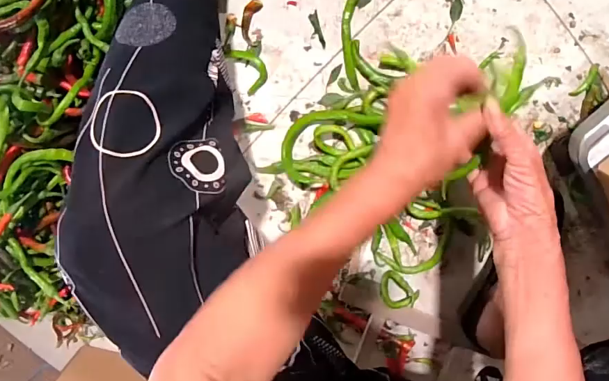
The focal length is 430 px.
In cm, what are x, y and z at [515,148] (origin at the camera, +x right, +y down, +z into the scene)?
(17.4, -4.0, 32.3)

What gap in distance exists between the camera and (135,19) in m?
0.345

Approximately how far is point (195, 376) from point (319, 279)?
11.5 cm

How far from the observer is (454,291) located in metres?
0.561

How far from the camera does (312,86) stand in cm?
51.9

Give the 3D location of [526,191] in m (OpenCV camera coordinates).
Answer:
(0.182, -0.006, 0.317)

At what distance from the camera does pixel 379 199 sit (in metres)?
0.318

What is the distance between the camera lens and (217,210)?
375 millimetres

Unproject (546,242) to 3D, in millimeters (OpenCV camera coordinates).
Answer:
(199, 35, 309)

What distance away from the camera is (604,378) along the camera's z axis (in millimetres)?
306

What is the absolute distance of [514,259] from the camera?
0.323 m

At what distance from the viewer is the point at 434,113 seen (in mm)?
316

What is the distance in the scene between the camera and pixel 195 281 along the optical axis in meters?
0.328

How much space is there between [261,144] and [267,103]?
0.055 metres

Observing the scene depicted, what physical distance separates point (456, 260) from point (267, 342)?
0.344 m
